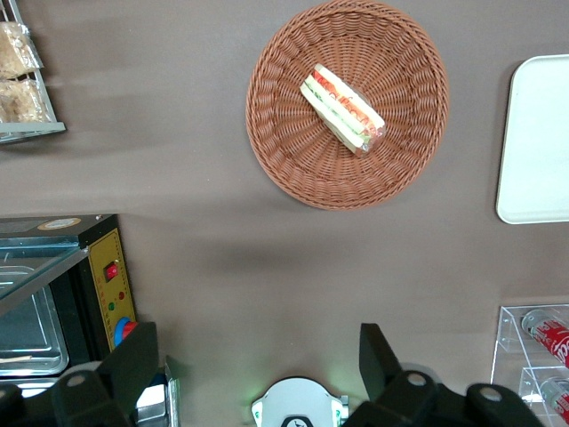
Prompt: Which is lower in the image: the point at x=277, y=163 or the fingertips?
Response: the fingertips

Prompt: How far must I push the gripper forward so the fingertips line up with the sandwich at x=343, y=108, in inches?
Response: 12.8

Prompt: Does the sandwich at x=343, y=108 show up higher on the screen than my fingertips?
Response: yes

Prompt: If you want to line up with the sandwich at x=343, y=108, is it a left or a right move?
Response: right

